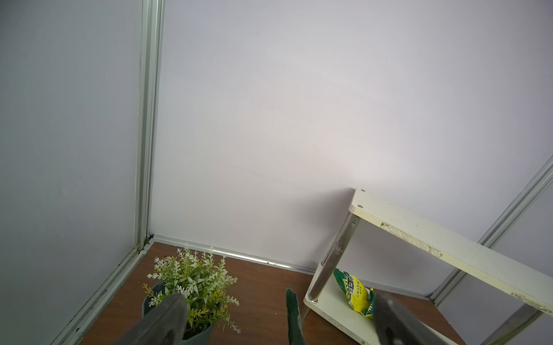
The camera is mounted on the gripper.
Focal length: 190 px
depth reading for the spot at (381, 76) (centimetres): 49.7
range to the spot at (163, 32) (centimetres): 44.5
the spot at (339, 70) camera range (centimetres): 48.8
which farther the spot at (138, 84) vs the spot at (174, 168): spot at (174, 168)
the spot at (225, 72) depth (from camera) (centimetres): 47.9
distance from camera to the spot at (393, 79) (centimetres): 50.2
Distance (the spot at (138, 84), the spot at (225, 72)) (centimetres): 20.0
